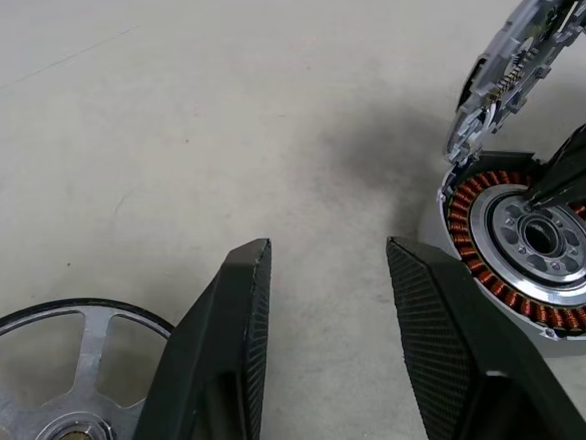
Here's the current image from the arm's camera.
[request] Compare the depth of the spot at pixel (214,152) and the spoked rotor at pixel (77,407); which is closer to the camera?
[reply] spoked rotor at pixel (77,407)
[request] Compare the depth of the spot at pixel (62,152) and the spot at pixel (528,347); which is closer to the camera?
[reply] spot at pixel (528,347)
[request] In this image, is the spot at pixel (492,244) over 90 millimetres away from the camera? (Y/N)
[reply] Y.
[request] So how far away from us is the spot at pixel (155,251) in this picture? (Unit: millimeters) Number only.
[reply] 164
